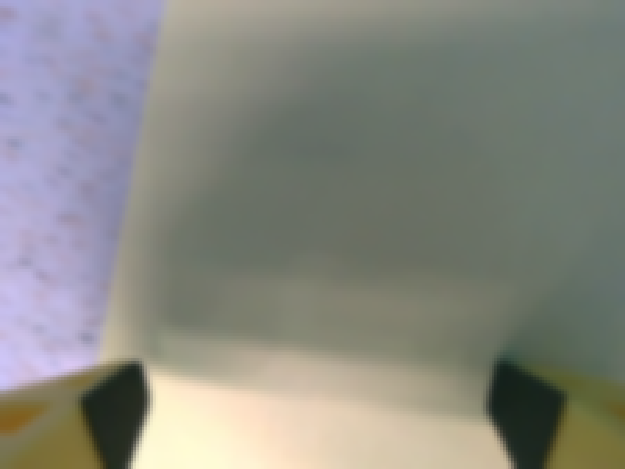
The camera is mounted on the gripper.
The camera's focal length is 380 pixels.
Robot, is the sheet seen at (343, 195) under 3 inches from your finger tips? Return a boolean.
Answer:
True
